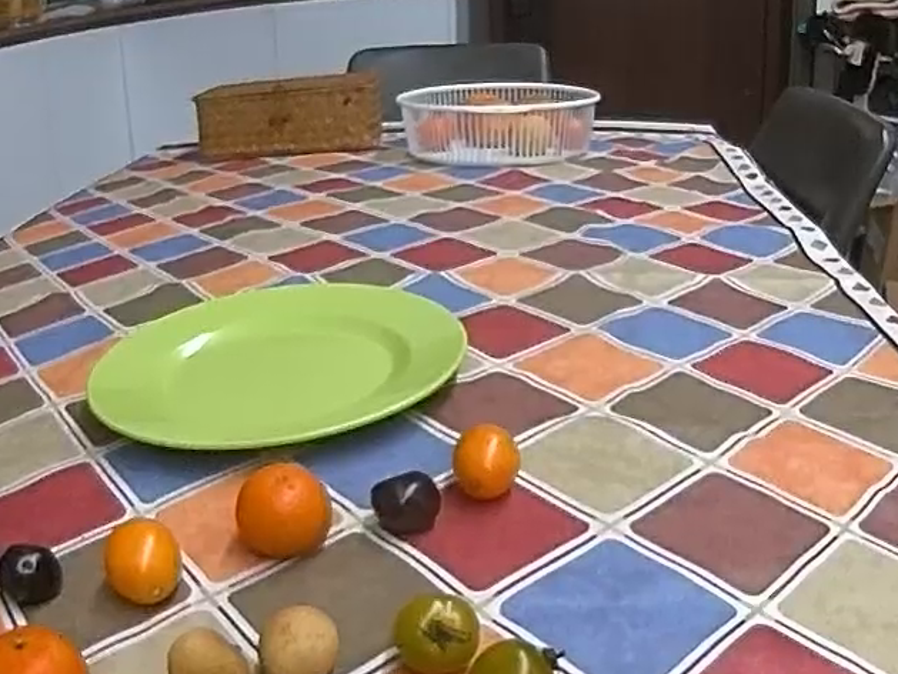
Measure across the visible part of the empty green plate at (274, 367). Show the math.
True size ≈ 22.3 cm
Edges: (86, 404), (465, 330)
Apparent size = sqrt((465 - 86)^2 + (404 - 330)^2) = 386 px
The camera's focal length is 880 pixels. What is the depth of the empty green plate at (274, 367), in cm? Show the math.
Depth = focal length * true size / apparent size = 880 * 22.3 / 386 = 50.8 cm
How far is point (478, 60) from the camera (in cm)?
147.6
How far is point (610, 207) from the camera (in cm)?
84.5
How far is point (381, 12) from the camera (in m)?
2.00
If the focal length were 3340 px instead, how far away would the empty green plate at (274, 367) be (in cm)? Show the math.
Depth = focal length * true size / apparent size = 3340 * 22.3 / 386 = 193.0 cm
